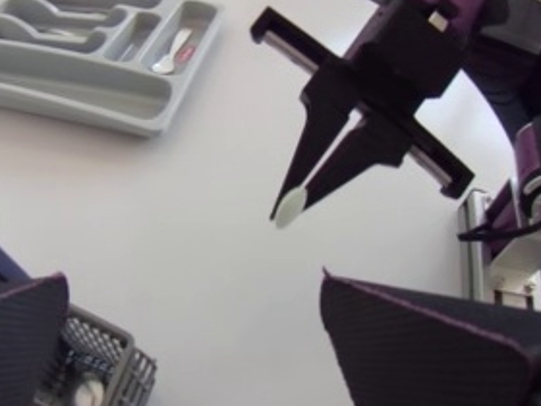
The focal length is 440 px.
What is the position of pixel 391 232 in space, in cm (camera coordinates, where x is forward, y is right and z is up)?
(44.2, 12.6, -3.2)

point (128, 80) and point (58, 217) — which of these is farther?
point (128, 80)

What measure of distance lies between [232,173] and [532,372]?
427 millimetres

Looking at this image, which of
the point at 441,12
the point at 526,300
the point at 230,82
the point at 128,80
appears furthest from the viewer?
the point at 230,82

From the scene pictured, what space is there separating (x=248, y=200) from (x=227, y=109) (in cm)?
13.8

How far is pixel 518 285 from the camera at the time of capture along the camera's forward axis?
37.1 cm

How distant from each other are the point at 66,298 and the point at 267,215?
33.9 centimetres

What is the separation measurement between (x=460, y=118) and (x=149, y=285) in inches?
18.21

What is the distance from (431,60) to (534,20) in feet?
7.65

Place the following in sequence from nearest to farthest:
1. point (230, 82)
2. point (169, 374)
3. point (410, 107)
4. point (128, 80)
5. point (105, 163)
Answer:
1. point (410, 107)
2. point (169, 374)
3. point (105, 163)
4. point (128, 80)
5. point (230, 82)

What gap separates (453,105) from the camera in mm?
584

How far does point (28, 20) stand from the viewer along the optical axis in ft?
1.90

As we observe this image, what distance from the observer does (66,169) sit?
437 mm

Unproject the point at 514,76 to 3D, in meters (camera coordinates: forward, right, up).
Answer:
(1.999, 1.322, 0.625)

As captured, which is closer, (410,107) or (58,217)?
(410,107)

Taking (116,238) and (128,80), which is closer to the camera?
(116,238)

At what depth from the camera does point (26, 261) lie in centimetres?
36.7

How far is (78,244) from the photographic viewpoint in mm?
388

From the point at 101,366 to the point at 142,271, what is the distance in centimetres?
10.1

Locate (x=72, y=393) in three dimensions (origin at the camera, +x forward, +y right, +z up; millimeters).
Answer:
(212, -106, -110)

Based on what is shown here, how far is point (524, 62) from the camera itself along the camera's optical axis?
2102mm

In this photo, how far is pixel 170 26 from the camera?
0.57m

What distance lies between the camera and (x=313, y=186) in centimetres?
24.8
